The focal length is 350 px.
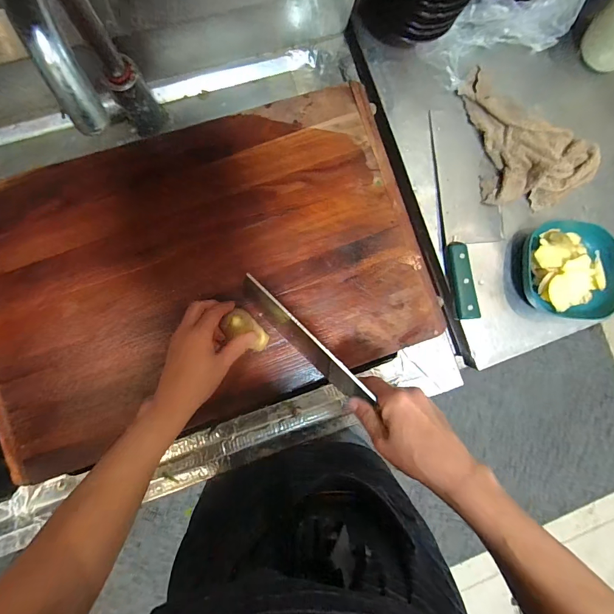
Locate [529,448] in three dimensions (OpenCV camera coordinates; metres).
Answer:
(0.878, 0.560, 1.459)

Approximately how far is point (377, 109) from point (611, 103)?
39.7cm

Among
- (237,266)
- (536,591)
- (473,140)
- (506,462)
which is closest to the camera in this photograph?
(536,591)

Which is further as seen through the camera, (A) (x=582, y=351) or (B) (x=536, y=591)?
(A) (x=582, y=351)

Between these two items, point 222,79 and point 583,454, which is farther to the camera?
point 583,454

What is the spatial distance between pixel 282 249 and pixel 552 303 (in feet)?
1.300

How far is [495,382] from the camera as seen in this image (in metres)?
1.435

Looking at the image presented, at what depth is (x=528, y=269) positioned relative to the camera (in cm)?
52.7

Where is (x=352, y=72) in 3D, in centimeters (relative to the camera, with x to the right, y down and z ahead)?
(6.8, -35.6, 52.0)

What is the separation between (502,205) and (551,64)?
0.838 ft

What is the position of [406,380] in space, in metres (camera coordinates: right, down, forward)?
(0.147, 0.110, 0.537)

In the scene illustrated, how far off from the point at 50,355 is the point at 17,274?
0.369ft

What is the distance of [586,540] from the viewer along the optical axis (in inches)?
63.82

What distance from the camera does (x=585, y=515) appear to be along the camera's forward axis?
4.935 ft

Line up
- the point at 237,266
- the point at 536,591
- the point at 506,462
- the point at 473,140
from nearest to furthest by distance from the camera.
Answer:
1. the point at 536,591
2. the point at 237,266
3. the point at 473,140
4. the point at 506,462

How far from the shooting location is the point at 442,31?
0.485 metres

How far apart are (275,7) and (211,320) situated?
1.384 ft

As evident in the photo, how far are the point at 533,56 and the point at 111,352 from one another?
0.772 m

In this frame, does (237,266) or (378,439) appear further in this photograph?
(237,266)

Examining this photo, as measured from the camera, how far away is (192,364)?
374 millimetres

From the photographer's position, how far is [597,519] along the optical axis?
1.503m

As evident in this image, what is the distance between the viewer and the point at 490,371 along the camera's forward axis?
1.439 m

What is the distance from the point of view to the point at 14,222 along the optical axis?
43.4cm
